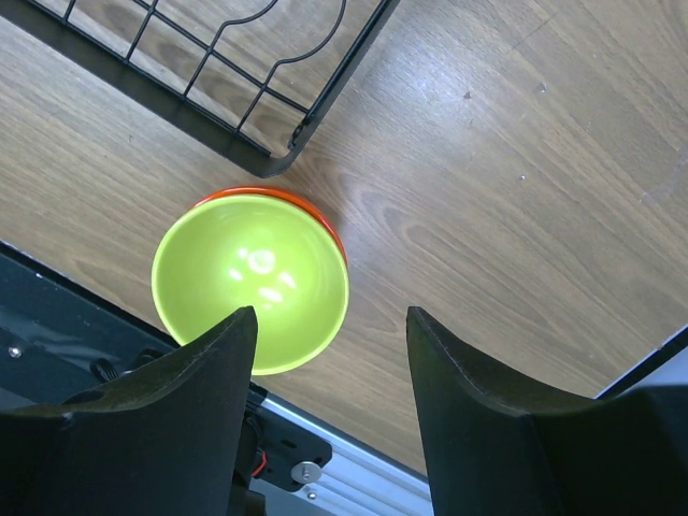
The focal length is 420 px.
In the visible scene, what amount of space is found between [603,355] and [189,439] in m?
0.384

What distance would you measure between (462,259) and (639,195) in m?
0.136

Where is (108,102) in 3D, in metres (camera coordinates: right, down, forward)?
(-0.155, -0.102, 0.270)

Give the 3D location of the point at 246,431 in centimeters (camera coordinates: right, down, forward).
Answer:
(-8.5, 14.6, 35.7)

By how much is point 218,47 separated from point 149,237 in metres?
0.141

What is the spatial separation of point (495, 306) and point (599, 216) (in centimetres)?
10.3

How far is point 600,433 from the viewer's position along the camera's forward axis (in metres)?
0.041

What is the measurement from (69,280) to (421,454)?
0.348m

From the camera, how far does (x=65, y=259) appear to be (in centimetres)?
31.5

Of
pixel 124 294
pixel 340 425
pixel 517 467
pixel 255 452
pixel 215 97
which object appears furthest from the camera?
pixel 340 425

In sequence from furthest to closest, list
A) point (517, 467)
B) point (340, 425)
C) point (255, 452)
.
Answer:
point (340, 425) → point (255, 452) → point (517, 467)

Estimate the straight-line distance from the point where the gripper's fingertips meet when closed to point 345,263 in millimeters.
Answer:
89

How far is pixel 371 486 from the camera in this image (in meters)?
0.428

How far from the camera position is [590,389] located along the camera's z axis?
1.256 feet

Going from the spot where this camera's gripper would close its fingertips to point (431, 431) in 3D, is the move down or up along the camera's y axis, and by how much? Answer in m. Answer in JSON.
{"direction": "down", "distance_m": 0.024}

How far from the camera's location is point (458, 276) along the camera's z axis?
331 mm

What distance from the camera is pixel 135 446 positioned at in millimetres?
64

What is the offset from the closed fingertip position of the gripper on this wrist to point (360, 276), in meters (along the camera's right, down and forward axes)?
(0.017, -0.007, 0.179)

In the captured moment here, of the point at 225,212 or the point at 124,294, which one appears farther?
the point at 124,294

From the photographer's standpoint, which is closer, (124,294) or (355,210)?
(355,210)

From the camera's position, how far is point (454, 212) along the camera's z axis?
30.8cm

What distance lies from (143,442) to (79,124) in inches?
11.02

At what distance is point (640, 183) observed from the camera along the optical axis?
0.994 feet

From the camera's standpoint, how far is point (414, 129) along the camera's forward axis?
283mm

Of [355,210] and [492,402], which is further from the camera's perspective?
[355,210]

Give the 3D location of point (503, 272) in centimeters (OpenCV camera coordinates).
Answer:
(12.3, 1.0, 33.0)

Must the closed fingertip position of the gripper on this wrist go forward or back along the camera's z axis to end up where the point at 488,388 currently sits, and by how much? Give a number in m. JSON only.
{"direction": "back", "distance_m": 0.072}
